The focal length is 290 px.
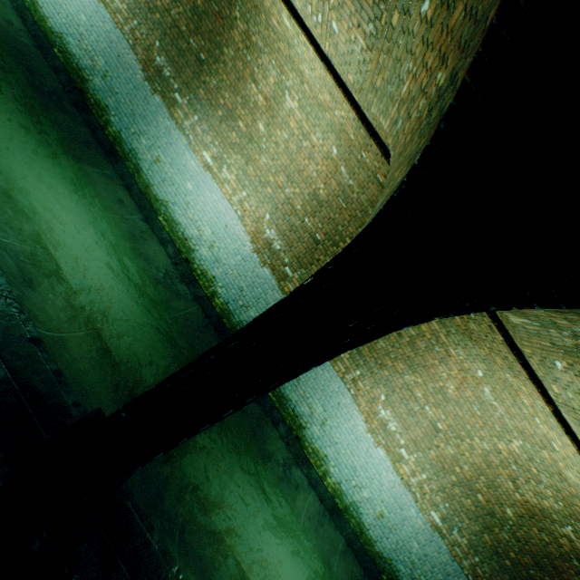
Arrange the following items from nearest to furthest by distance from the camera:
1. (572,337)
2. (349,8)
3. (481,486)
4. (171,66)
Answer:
1. (572,337)
2. (349,8)
3. (481,486)
4. (171,66)

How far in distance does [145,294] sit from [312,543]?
5.97m

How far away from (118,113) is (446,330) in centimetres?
900

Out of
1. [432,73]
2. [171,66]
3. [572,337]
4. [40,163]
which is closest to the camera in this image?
[432,73]

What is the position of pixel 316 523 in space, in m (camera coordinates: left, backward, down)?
(-0.58, -6.29, 5.06)

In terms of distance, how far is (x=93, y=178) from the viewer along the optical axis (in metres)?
6.34

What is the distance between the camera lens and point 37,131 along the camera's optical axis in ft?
18.7

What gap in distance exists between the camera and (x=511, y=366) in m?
4.31

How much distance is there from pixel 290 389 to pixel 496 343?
14.1 ft

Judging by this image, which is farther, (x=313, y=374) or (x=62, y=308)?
(x=313, y=374)

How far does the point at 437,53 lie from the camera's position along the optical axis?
205 centimetres

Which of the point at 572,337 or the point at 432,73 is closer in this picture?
the point at 432,73

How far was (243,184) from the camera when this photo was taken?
6.93m

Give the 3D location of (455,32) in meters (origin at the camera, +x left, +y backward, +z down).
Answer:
(-1.02, -1.79, -1.59)

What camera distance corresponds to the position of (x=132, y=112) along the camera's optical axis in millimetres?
7133

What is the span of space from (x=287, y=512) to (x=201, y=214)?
669cm

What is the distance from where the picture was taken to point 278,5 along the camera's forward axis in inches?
174

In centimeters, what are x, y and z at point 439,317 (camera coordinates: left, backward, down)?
(-89, -173, 17)

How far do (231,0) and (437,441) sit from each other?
10.3m

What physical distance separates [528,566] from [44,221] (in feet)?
38.0

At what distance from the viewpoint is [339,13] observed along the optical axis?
3.44m

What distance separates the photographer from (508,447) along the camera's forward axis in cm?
570

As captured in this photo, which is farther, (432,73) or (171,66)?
(171,66)
